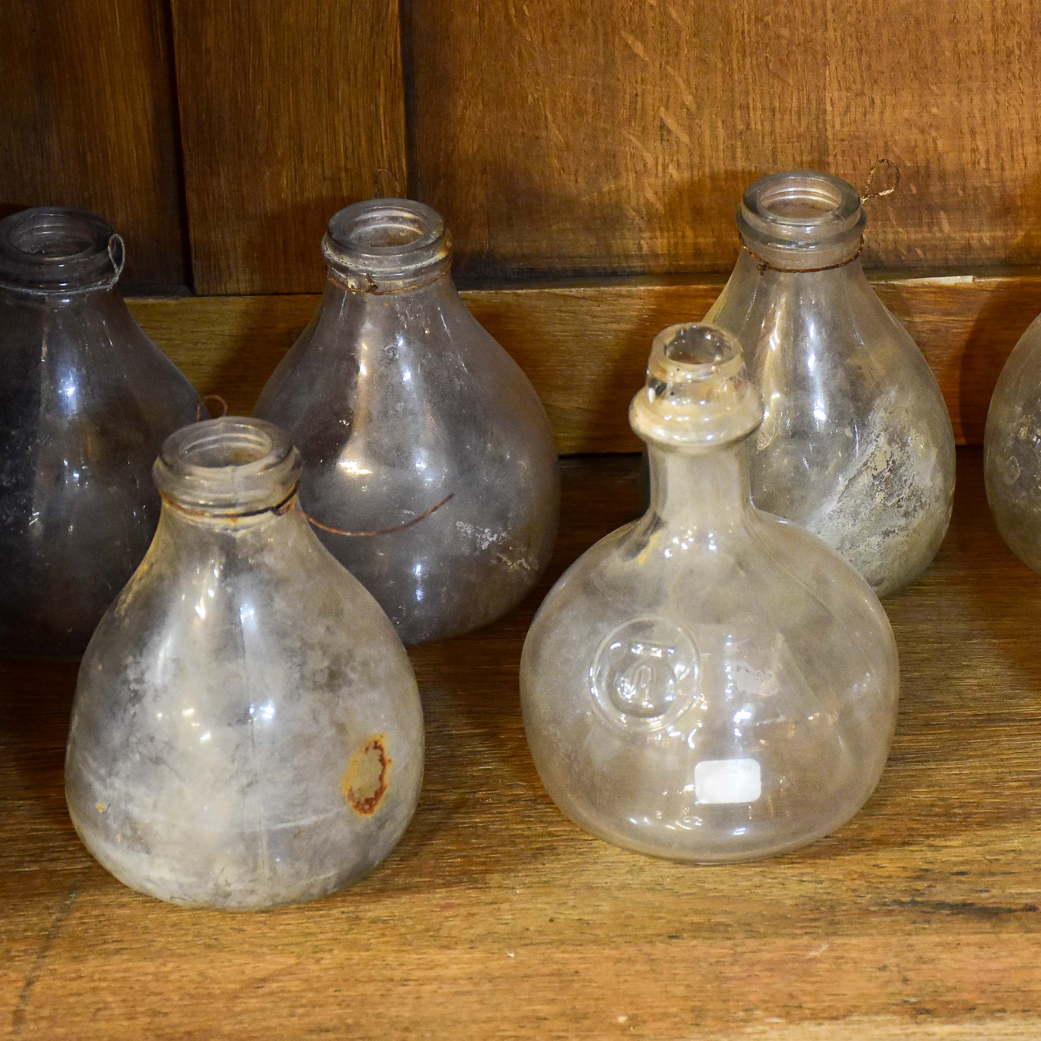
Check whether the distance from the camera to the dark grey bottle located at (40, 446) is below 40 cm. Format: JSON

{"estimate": false}

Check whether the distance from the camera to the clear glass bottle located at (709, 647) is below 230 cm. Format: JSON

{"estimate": true}

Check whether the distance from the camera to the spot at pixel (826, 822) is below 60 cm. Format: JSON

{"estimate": false}

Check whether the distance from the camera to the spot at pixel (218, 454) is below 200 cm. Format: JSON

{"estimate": true}

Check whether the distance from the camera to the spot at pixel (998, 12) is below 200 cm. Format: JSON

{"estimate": true}

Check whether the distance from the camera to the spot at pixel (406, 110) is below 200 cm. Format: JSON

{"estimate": true}

